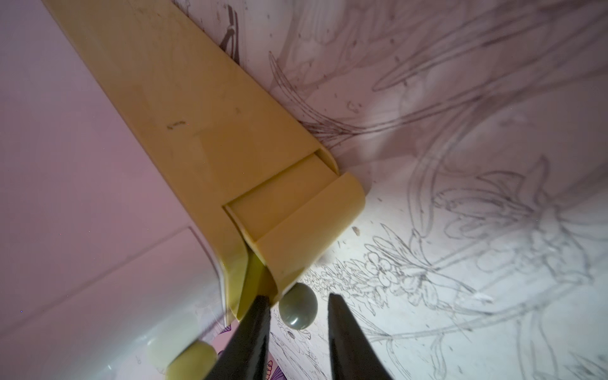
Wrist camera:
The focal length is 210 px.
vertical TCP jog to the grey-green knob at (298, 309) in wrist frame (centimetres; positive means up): -4.2
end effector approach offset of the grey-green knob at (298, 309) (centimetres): 3.0
